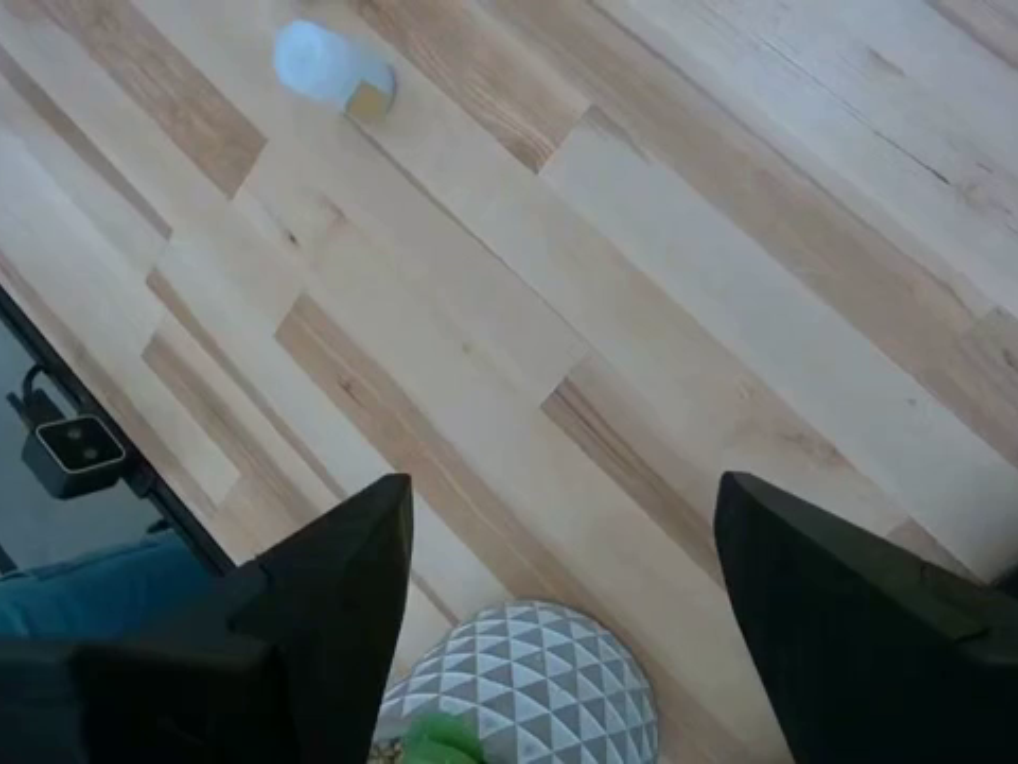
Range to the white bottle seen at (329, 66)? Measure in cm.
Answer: 32.2 centimetres
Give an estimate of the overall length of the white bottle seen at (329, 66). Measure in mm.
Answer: 63 millimetres
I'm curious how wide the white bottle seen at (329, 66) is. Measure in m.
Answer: 0.032 metres
